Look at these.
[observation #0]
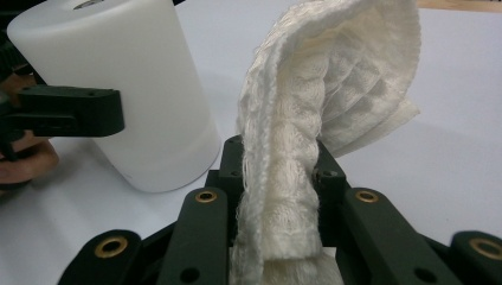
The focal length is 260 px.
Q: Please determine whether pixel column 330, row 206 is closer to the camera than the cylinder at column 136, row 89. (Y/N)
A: Y
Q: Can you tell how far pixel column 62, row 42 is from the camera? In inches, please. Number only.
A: 4.6
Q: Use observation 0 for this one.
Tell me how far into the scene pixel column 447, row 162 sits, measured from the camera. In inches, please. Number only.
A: 6.8
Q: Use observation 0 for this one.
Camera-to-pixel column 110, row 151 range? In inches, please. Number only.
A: 6.6
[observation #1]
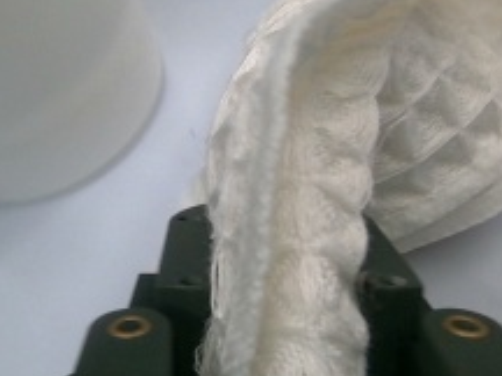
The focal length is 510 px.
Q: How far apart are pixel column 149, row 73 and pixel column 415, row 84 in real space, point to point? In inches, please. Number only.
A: 3.9
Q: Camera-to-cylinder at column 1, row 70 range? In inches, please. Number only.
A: 5.1
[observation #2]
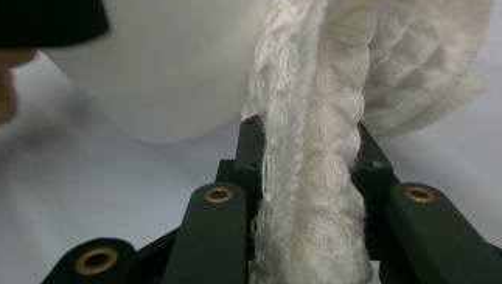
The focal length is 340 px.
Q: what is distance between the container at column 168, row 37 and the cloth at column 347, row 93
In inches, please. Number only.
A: 3.1
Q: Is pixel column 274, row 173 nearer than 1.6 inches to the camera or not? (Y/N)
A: N
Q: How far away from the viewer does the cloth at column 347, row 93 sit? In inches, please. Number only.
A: 3.3
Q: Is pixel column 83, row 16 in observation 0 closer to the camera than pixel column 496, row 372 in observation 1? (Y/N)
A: N
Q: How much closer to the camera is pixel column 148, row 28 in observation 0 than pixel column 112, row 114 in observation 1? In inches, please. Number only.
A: 1.2
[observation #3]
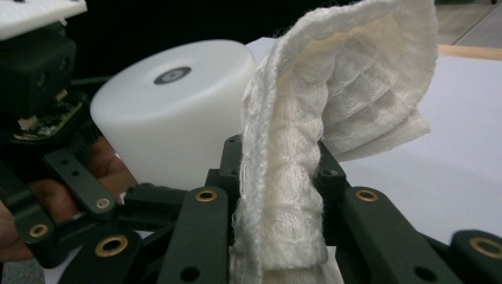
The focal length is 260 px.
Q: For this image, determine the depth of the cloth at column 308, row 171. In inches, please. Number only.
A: 3.1
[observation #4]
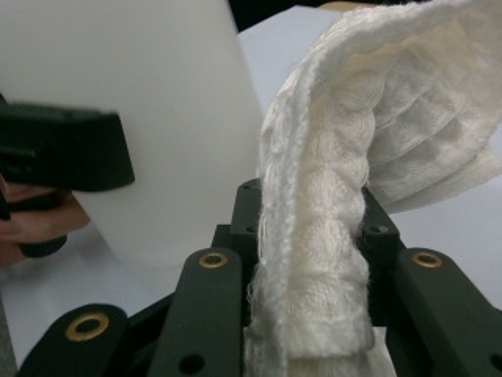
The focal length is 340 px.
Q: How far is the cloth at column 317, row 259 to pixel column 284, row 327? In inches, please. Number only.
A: 0.6
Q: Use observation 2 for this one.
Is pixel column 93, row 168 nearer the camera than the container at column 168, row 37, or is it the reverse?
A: container at column 168, row 37
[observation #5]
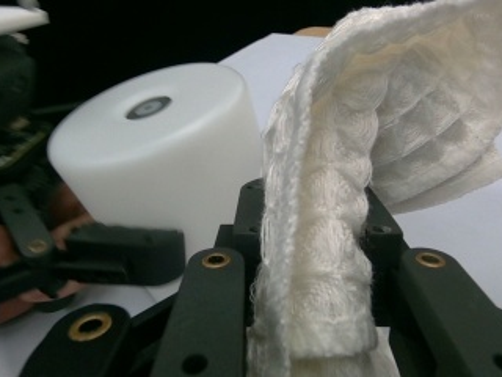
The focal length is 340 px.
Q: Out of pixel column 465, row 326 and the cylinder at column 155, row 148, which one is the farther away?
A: cylinder at column 155, row 148
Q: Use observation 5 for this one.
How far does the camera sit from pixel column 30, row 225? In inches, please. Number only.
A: 5.8
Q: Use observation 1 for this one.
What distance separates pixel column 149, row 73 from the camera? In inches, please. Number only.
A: 6.9
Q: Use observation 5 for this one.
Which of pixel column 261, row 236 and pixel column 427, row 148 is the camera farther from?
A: pixel column 427, row 148
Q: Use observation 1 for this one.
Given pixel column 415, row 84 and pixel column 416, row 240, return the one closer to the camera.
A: pixel column 415, row 84
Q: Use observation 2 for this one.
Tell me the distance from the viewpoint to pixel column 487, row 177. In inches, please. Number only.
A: 5.4
